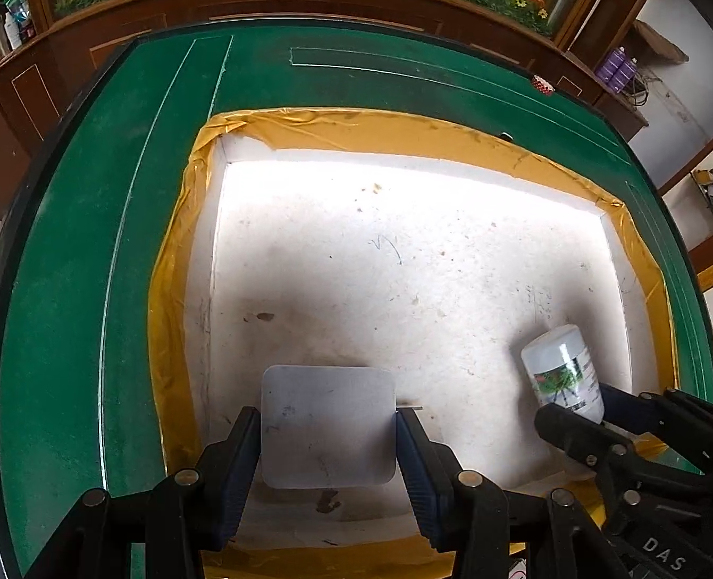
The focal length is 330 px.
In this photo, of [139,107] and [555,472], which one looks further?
[139,107]

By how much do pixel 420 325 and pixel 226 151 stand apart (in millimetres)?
129

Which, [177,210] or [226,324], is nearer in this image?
[177,210]

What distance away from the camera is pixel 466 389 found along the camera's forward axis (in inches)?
5.72

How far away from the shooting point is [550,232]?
0.634ft

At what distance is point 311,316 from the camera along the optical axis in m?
0.141

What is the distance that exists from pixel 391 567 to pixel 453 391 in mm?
86

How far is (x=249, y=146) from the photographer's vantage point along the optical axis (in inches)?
5.76

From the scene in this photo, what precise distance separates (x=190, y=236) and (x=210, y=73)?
222 mm

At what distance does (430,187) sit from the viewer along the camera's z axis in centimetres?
18.0

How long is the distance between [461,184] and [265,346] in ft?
0.475

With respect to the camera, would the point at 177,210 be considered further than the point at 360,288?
No

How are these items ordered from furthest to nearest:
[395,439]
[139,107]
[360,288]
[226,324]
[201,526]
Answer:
1. [139,107]
2. [360,288]
3. [226,324]
4. [395,439]
5. [201,526]

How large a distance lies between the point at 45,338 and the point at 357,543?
0.184m

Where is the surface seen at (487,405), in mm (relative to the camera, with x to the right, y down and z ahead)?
(66, 56, 145)

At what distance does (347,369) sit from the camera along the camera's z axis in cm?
11.3

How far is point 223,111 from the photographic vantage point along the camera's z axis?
0.671 feet

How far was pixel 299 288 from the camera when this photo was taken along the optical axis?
14.4 centimetres

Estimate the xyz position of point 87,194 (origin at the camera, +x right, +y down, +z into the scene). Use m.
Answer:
(-0.173, -0.070, 0.154)

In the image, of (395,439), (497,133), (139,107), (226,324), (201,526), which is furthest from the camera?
(497,133)

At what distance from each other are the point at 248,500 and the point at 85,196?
0.207 metres

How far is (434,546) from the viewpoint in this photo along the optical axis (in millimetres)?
60

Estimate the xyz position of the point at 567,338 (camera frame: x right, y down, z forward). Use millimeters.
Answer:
(104, 20, 134)
